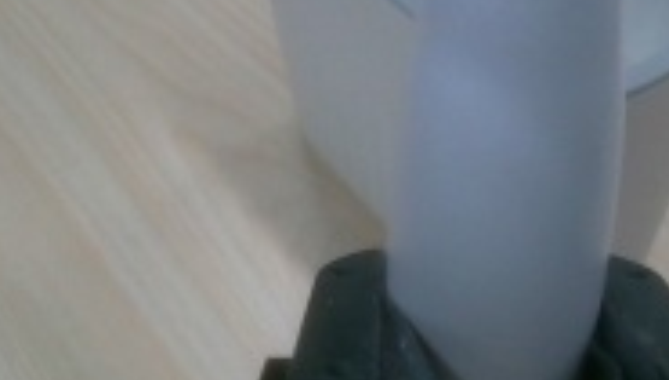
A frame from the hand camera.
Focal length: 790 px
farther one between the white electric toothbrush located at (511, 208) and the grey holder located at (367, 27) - The grey holder.
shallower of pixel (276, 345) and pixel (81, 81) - Pixel (276, 345).
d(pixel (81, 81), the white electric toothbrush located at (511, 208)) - 30.7 centimeters.
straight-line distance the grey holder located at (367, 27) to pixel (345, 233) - 9.7 centimeters.
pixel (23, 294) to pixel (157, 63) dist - 12.1 centimeters.
